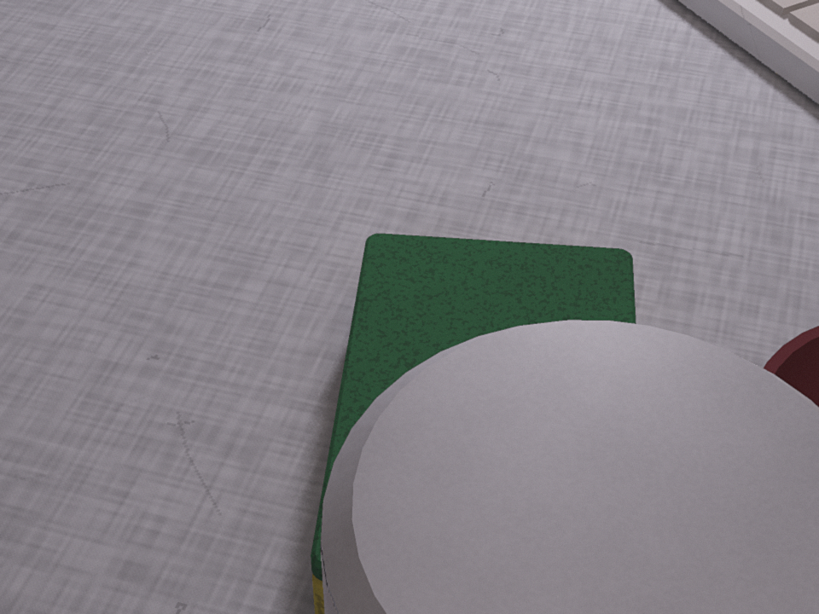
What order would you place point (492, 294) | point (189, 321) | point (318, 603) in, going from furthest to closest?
point (189, 321), point (492, 294), point (318, 603)

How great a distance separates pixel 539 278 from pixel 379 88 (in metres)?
0.128

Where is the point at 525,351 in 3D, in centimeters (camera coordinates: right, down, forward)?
(1.6, 0.6, 18.5)

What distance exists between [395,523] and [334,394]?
16.6 centimetres

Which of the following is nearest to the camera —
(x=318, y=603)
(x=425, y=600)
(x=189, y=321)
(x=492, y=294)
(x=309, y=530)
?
(x=425, y=600)

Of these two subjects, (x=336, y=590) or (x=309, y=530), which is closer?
(x=336, y=590)

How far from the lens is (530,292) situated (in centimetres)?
31.9

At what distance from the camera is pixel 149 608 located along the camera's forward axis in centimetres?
28.3

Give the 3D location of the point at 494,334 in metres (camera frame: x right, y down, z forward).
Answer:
(0.012, 0.004, 0.187)

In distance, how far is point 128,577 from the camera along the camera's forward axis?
11.35 inches

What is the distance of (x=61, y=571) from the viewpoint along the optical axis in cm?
28.9

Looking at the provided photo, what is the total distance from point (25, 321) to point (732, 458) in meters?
0.227

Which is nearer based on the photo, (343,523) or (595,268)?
(343,523)

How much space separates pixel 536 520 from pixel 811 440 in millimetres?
39

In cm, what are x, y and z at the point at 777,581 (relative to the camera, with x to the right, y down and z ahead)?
(4.4, 3.3, 15.7)

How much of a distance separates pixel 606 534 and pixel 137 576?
6.09 inches

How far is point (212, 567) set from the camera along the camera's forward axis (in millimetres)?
290

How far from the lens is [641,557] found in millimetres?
160

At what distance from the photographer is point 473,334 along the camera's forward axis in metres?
0.308

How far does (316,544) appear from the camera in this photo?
0.265 m

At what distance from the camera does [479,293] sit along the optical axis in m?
0.319

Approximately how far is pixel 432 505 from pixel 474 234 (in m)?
0.214

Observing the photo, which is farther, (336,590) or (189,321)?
(189,321)
